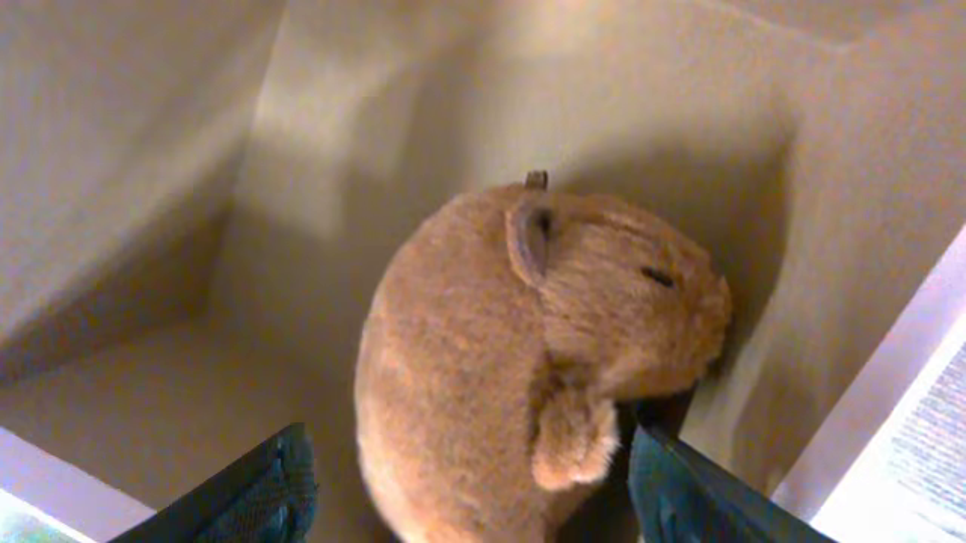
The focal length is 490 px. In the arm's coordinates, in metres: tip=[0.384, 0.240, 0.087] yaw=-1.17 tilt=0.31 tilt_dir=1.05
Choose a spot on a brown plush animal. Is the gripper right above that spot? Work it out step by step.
Brown plush animal: at (551, 311)
Going straight down, the gripper lands at: (495, 403)
Error right in the picture ≈ 0.012 m
Error up in the picture ≈ 0.022 m
Picture right, in the arm's axes = (cos(yaw), sin(yaw)) = (cos(-1.17), sin(-1.17)) = (0.390, -0.921)
Picture up, in the arm's axes = (-sin(yaw), cos(yaw)) = (0.921, 0.390)
Move = error right × picture right + error up × picture up = 0.012 × (0.390, -0.921) + 0.022 × (0.921, 0.390) = (0.025, -0.002) m
Goal = tip + move = (0.384, 0.240) + (0.025, -0.002) = (0.409, 0.238) m
Length of the move = √(0.025² + (-0.002)²) = 0.025 m
Lined up (within 0.02 m)? 0.025 ≥ 0.02, so no
